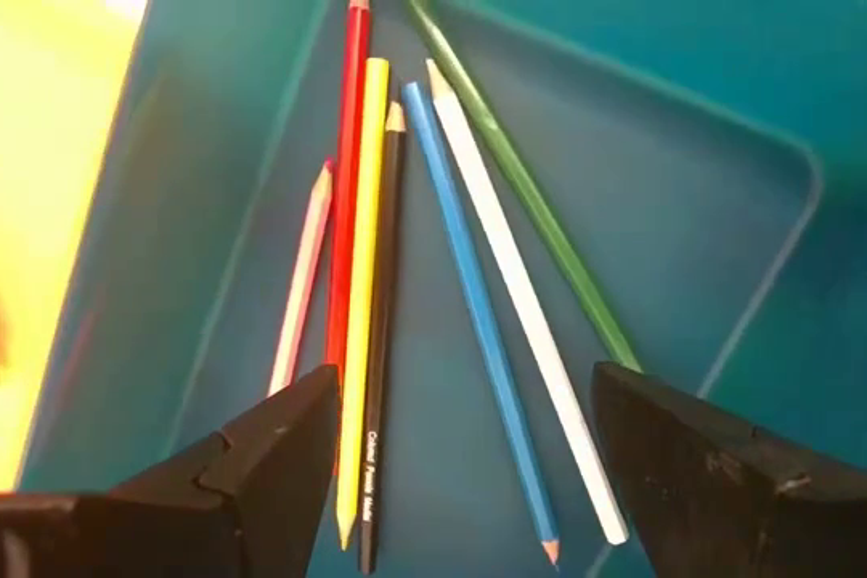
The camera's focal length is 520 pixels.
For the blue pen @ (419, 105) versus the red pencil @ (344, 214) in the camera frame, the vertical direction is up.
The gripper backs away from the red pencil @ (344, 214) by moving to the right.
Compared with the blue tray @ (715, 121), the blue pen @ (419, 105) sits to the left in the photo.
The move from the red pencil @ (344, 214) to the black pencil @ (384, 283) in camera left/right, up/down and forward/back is 1.3 centimetres right, 2.3 centimetres down and 0.3 centimetres forward.
